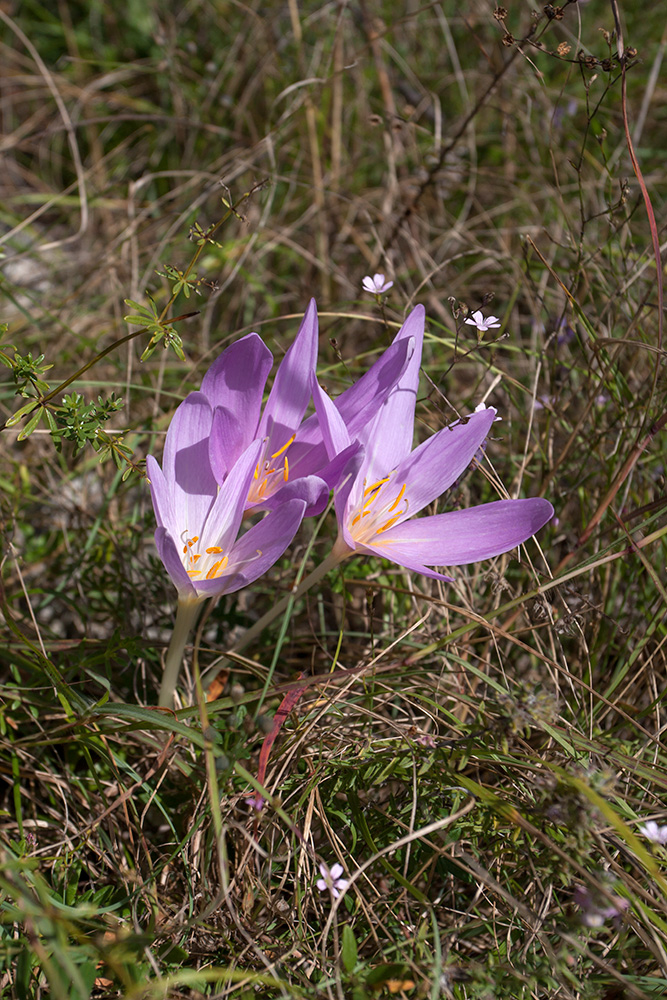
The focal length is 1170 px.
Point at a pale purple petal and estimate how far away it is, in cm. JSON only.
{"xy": [464, 533], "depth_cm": 30.8}
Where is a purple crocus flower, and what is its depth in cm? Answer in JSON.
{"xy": [417, 485], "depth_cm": 32.7}
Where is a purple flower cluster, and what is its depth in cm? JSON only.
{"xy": [315, 464], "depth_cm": 31.6}
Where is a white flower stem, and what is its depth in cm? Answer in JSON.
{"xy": [177, 650], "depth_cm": 30.7}
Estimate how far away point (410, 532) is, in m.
0.315
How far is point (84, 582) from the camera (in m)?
0.390
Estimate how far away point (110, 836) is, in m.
0.327
